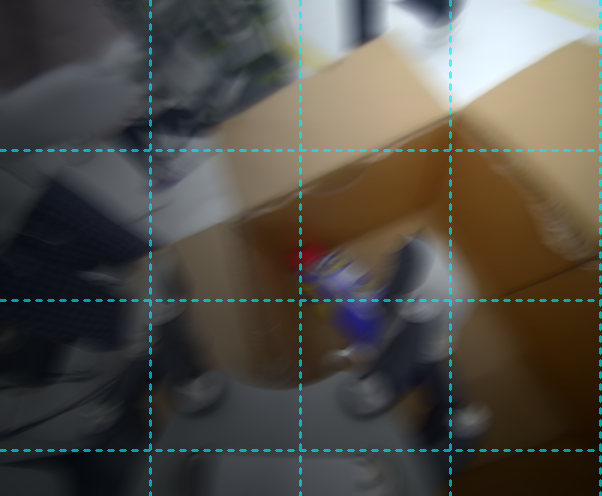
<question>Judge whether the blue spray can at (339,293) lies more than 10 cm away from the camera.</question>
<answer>yes</answer>
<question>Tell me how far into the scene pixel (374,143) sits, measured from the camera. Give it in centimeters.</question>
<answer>~20.3 cm</answer>
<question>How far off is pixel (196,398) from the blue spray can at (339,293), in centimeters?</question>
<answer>~21.4 cm</answer>
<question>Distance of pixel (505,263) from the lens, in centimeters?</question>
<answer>~19.8 cm</answer>
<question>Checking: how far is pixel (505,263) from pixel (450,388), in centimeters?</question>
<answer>~20.4 cm</answer>
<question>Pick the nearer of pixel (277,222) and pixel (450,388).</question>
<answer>pixel (450,388)</answer>
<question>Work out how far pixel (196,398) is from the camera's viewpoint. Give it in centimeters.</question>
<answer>~5.4 cm</answer>
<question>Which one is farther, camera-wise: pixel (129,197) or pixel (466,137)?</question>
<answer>pixel (129,197)</answer>
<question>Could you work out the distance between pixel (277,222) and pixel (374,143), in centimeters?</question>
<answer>~12.4 cm</answer>
